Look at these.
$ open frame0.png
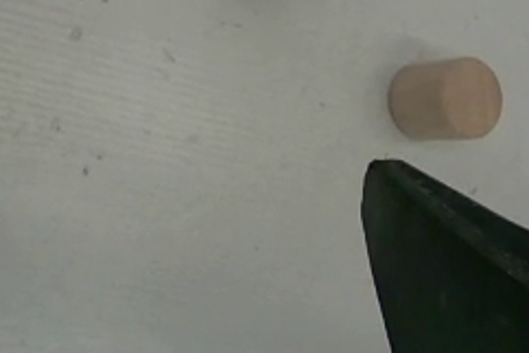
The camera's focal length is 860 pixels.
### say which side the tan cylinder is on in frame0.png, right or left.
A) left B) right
B)

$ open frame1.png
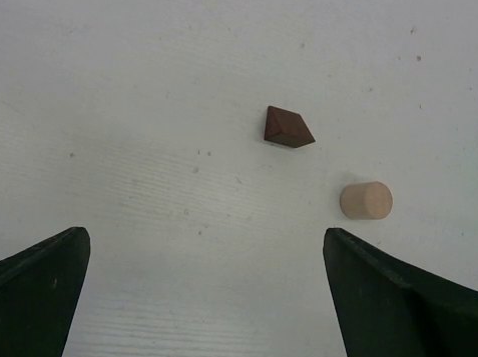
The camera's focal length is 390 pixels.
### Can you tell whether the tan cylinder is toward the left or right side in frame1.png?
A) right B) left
A)

